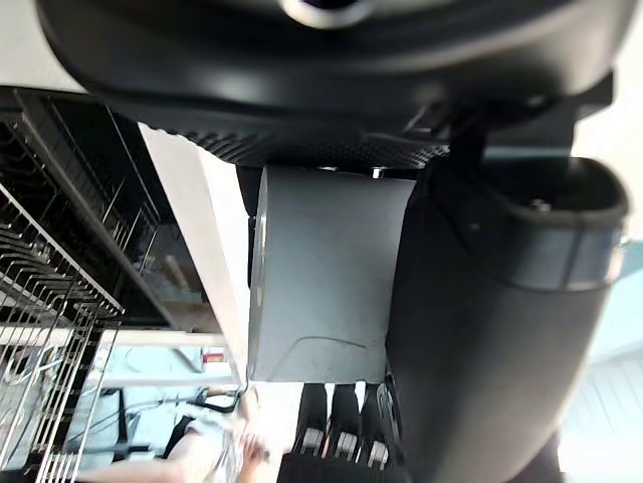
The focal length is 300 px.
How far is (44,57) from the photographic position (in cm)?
20.2

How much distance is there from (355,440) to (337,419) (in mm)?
14

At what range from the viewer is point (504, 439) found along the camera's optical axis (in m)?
0.054

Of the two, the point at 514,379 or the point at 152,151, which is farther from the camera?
the point at 152,151

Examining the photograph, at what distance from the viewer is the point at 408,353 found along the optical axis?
0.220ft

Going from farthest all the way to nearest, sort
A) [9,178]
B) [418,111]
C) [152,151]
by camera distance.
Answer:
[9,178] > [152,151] > [418,111]

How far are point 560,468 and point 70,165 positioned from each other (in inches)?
17.48

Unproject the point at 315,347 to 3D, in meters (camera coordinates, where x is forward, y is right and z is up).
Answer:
(0.086, -0.006, -0.025)

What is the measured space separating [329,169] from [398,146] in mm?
21

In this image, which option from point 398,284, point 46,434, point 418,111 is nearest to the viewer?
point 418,111

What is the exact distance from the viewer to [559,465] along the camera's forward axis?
5.53 inches

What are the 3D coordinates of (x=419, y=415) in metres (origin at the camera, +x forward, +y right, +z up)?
(0.063, 0.017, -0.032)

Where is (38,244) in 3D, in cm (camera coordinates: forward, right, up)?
(42.0, -42.0, 2.2)

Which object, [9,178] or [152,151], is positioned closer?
[152,151]

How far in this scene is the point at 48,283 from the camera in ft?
1.620

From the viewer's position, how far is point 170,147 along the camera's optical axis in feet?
0.772

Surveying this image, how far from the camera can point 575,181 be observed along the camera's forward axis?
0.144ft

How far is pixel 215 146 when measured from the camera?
7.0 centimetres

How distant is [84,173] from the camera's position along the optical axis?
30.2 centimetres

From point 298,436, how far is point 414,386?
13.5cm

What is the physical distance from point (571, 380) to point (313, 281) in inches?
2.24
